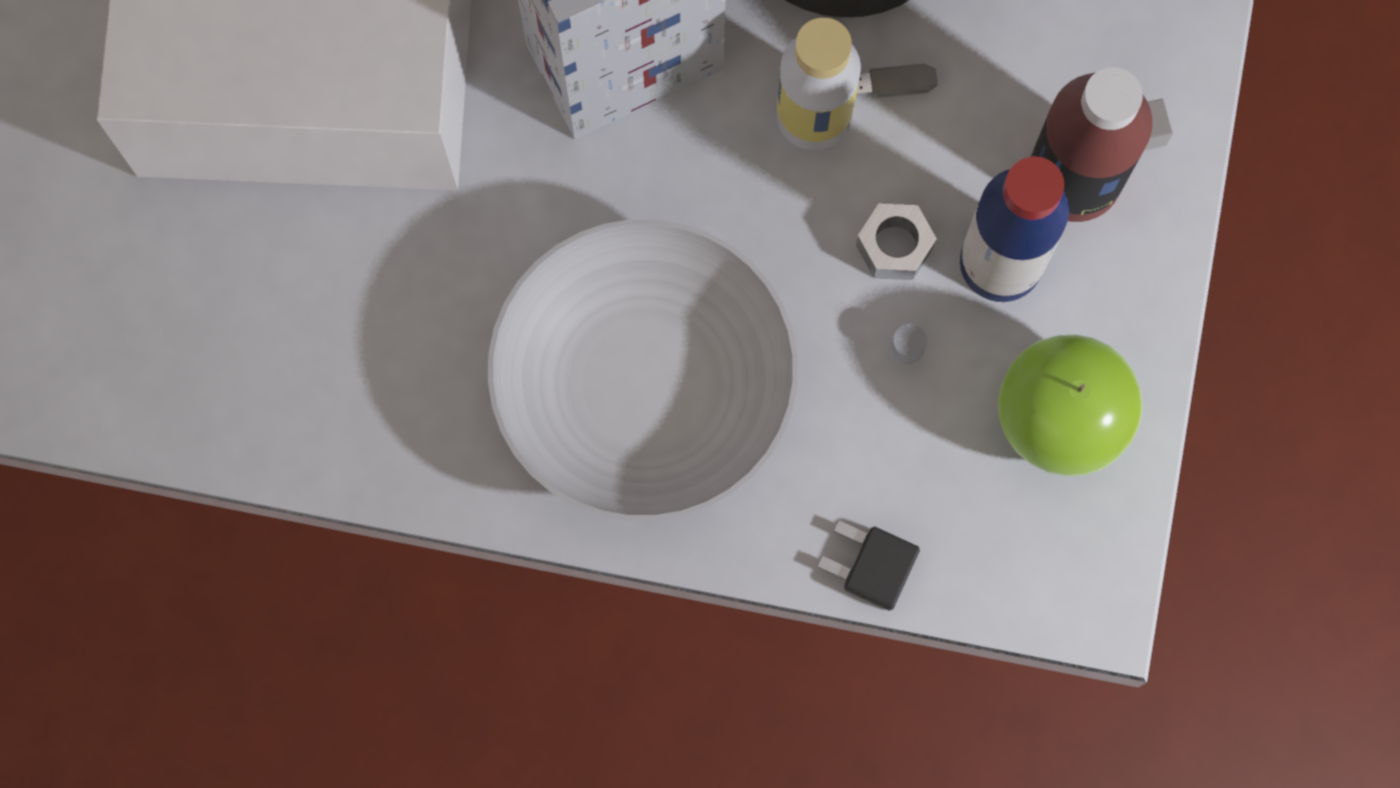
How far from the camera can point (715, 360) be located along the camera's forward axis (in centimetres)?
138.5

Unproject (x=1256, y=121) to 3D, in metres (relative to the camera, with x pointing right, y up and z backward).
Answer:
(0.532, 0.261, -2.343)

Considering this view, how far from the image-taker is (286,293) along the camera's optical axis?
4.587ft

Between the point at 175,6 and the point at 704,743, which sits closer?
the point at 175,6

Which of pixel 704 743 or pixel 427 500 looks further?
pixel 704 743

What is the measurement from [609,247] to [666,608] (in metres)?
0.905

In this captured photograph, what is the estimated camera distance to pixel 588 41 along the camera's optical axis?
1286 millimetres

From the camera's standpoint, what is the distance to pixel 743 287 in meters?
1.371

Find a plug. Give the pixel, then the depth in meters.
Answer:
(875,565), 1.349 meters

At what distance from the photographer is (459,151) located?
55.52 inches

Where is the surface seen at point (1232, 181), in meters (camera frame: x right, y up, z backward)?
(0.507, 0.202, -2.330)

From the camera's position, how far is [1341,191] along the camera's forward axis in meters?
2.328

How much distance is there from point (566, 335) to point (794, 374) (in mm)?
135

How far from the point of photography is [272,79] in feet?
4.336

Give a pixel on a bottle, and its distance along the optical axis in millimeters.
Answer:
[818,85], 1329 millimeters

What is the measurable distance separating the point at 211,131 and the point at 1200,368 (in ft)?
3.982

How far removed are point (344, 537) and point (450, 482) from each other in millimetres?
902

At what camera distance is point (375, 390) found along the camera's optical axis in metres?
1.385
